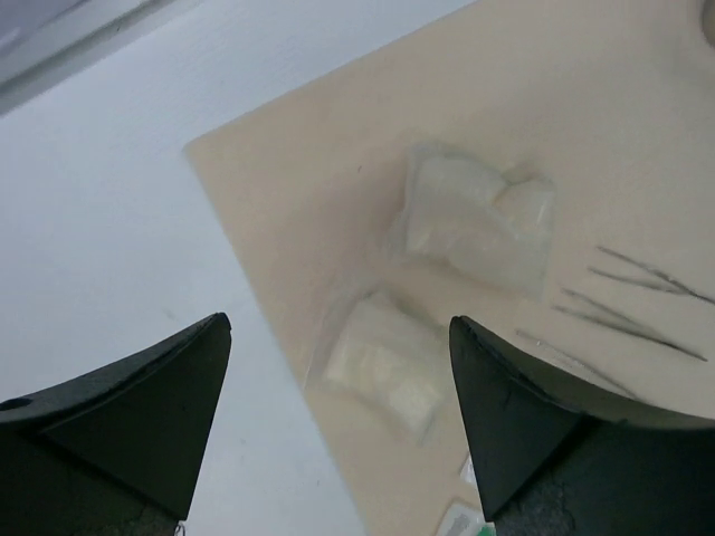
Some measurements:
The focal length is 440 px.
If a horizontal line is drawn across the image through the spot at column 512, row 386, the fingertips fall above it.
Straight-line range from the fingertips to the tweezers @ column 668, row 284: 277 mm.
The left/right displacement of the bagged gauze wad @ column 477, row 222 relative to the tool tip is 89 mm right.
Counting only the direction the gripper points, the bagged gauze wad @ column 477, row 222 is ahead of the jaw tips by 144 mm.
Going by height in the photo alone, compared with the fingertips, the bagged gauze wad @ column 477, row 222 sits higher.
